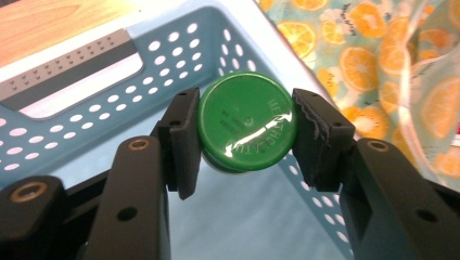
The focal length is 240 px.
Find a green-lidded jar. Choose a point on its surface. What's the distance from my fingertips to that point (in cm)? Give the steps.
Where the fingertips would meet: at (240, 119), depth ≈ 10.8 cm
Green-lidded jar: at (246, 122), depth ≈ 8.7 cm
Forward = object depth - fingertip depth = 8.7 - 10.8 = -2.1 cm
Right of the fingertips ≈ 0.1 cm
Down from the fingertips ≈ 0.2 cm
Total distance = sqrt(forward^2 + right^2 + down^2) = sqrt((-2.1)^2 + 0.1^2 + 0.2^2) = 2.1 cm
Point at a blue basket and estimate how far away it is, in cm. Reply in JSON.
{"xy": [179, 49], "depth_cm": 17.7}
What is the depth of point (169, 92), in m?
0.217
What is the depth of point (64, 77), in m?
0.140
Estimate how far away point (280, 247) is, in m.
0.187
